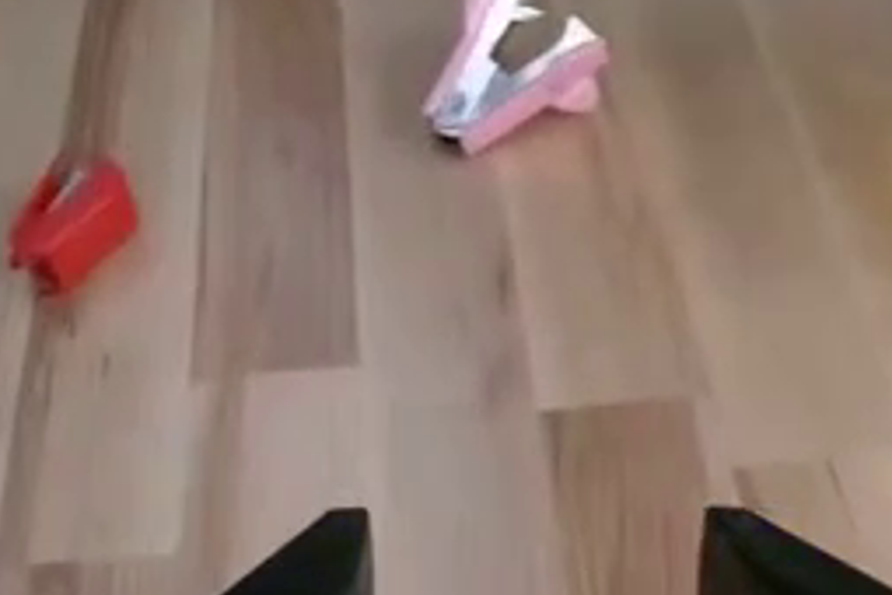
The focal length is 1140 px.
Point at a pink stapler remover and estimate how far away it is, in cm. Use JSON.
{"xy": [487, 96], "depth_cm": 34.0}
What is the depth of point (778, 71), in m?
0.364
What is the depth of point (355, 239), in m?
0.323
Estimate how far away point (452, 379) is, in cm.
29.2
